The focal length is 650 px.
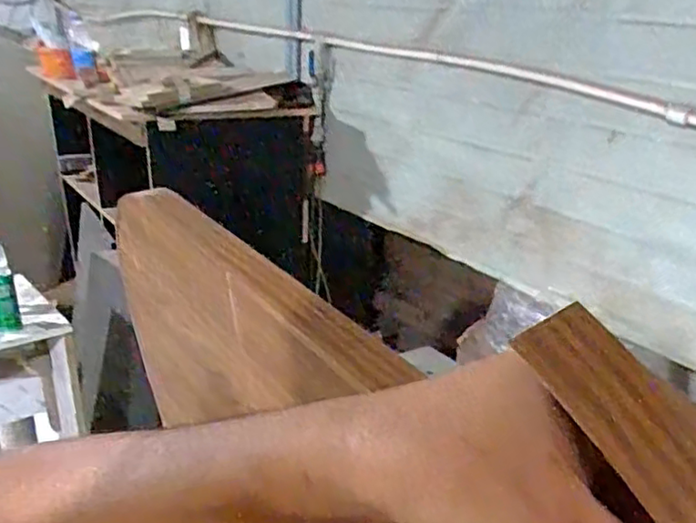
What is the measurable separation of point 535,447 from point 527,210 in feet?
4.890

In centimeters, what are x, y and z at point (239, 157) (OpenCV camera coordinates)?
(-34.3, -32.7, 214.5)

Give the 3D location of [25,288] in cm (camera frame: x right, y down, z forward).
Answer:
(-84.5, 7.7, 178.0)

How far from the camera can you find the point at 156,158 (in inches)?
82.45

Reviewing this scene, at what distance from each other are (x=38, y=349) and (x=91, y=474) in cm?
156.0

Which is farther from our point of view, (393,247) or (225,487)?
(393,247)

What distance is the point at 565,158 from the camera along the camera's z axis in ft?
5.023

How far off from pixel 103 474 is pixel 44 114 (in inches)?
104.91

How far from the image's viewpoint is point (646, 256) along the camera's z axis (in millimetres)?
1327

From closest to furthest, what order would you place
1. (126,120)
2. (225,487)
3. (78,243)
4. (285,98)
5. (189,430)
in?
(225,487), (189,430), (126,120), (285,98), (78,243)

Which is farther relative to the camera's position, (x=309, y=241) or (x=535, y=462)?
(x=309, y=241)

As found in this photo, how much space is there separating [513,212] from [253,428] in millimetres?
1461

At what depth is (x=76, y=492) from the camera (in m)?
0.296

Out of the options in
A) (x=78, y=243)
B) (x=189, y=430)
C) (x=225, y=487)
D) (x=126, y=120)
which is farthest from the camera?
(x=78, y=243)

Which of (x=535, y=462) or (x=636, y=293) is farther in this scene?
(x=636, y=293)

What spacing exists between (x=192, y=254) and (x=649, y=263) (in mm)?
1095

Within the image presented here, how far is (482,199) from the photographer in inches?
68.20

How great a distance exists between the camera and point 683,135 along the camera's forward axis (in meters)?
1.214

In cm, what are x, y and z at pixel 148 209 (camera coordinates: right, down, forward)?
(-18.7, -4.8, 63.6)

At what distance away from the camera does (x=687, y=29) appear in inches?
53.61

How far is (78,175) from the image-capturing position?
2.710 metres

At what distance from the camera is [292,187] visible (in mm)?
2339

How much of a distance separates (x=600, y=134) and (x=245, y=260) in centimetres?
115.0
